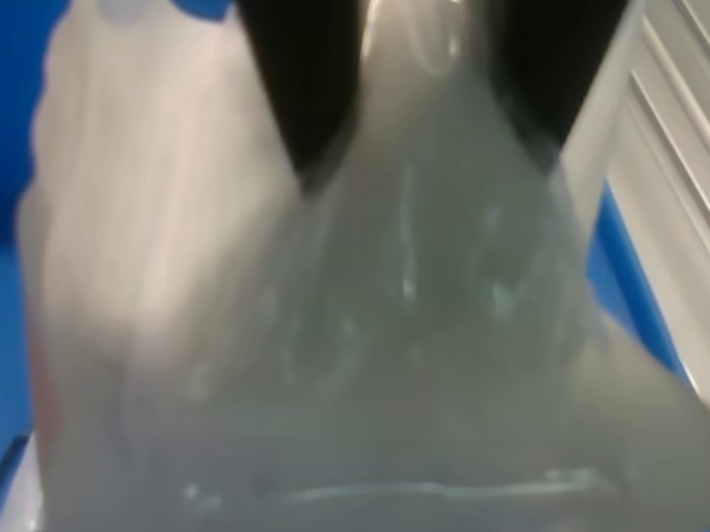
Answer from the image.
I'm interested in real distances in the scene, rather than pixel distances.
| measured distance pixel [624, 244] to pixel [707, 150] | 8.2 inches |
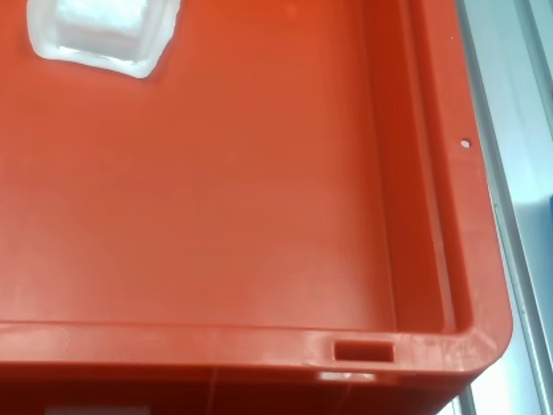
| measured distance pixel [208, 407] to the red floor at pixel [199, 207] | 4.4 inches |
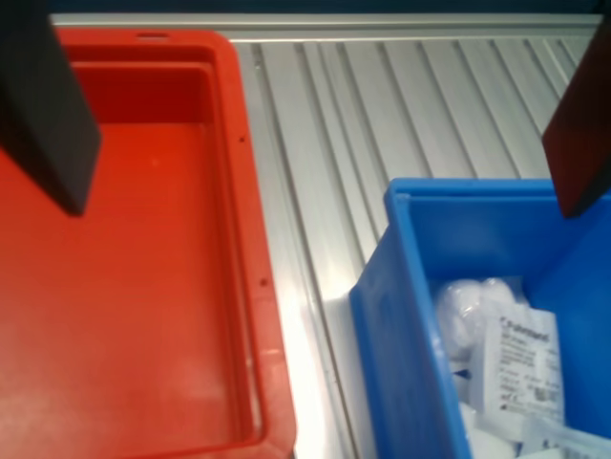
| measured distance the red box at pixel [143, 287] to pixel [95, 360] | 2.2 inches |
